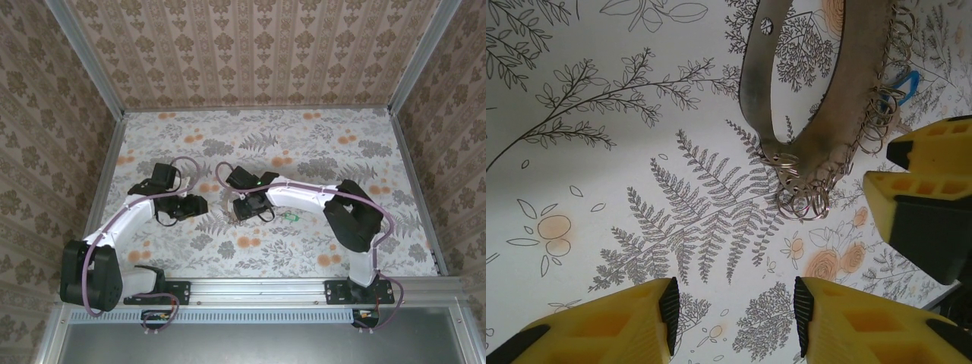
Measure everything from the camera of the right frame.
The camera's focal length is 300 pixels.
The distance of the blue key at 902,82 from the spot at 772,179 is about 14 cm.
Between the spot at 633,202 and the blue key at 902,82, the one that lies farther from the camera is the blue key at 902,82.
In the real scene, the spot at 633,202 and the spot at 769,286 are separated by 12 cm, point to point.
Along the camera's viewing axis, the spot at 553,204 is 13 cm out.
